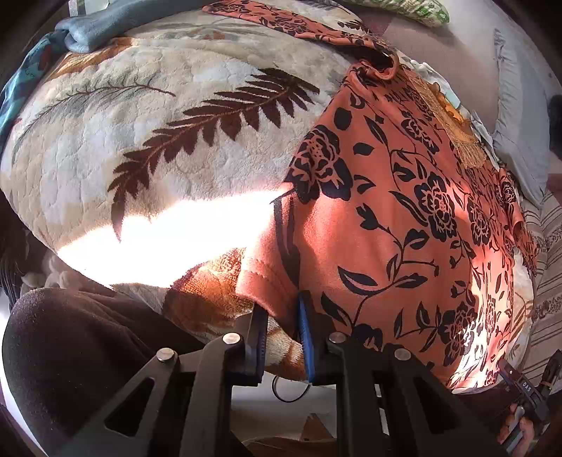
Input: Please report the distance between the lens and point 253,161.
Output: 0.137 m
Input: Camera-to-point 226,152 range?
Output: 0.132 m
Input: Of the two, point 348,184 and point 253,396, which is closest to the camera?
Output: point 348,184
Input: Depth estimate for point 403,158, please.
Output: 0.170 m
